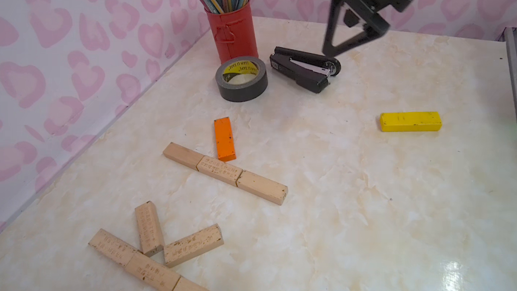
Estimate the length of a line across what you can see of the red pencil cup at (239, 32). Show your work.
True span ~ 8.4 cm
Endpoints: (214, 38), (254, 30)
Span in pixels = sqrt((254 - 214)**2 + (38 - 30)**2) = 41 px
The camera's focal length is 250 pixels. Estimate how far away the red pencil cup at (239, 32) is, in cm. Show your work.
Depth = focal length * true span / span in pixels = 250 * 8.4 / 41 = 51.2 cm
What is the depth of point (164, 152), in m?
0.430
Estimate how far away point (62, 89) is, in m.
0.444
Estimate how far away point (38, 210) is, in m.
0.400
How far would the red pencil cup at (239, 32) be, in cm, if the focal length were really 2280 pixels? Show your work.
Depth = focal length * true span / span in pixels = 2280 * 8.4 / 41 = 467.1 cm
